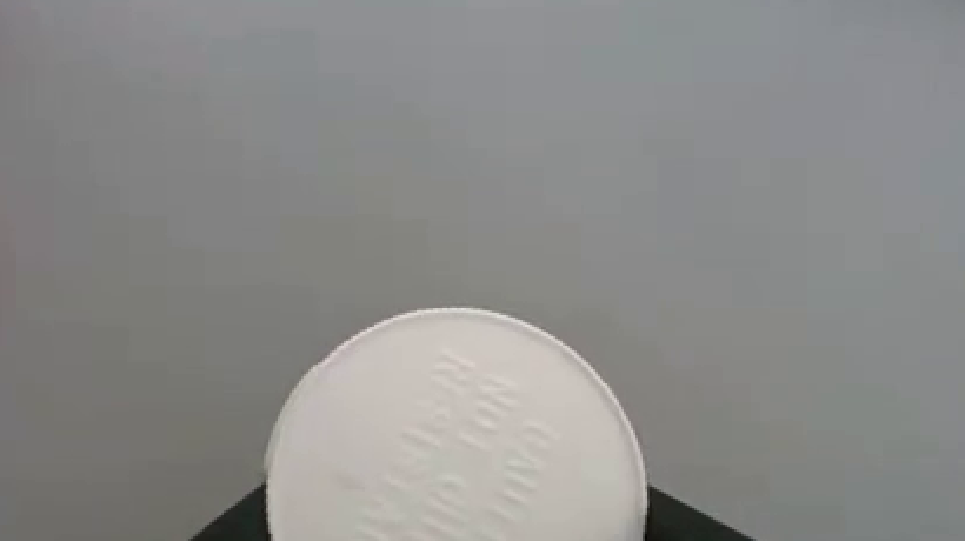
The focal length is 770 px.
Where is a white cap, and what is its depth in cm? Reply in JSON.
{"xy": [457, 495], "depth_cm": 9.2}
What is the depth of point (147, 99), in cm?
18.0
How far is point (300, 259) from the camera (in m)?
0.170
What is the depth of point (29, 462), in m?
0.156
